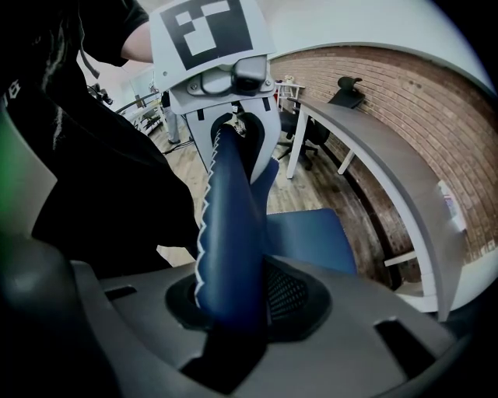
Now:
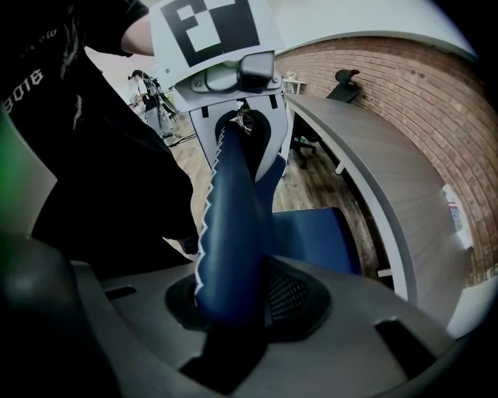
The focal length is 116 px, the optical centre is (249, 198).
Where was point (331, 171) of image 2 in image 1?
[334, 172]
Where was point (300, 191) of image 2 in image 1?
[309, 192]
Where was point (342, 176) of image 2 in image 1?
[345, 176]
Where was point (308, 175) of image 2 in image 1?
[314, 176]
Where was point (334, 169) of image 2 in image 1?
[336, 170]
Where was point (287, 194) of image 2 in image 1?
[297, 195]
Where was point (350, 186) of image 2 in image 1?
[353, 185]
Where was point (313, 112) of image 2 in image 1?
[337, 120]
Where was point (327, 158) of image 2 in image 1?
[329, 160]
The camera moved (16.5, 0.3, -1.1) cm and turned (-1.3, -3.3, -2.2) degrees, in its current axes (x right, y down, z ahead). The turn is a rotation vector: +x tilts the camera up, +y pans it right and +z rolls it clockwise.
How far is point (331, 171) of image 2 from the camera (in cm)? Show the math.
Match in image 1: (334, 172)
Lens distortion: too large to triangulate
Depth by eye ≈ 113.8 cm
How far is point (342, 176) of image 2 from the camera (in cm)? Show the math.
Match in image 1: (345, 176)
Lens distortion: too large to triangulate
Depth by eye ≈ 108.1 cm
